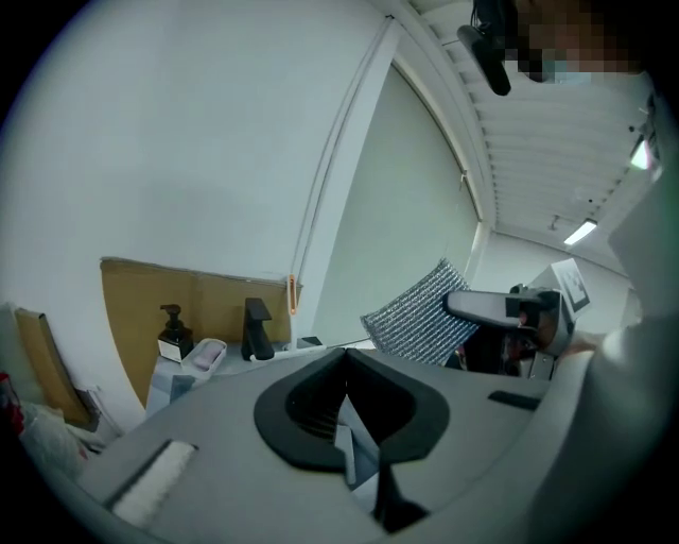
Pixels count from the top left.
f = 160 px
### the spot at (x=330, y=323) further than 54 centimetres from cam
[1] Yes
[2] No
1

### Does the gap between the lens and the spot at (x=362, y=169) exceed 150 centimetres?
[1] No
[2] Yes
1

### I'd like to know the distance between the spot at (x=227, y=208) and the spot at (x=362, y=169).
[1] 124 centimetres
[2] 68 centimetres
2

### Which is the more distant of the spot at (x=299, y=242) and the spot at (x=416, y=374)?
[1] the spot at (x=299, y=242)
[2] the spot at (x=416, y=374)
1

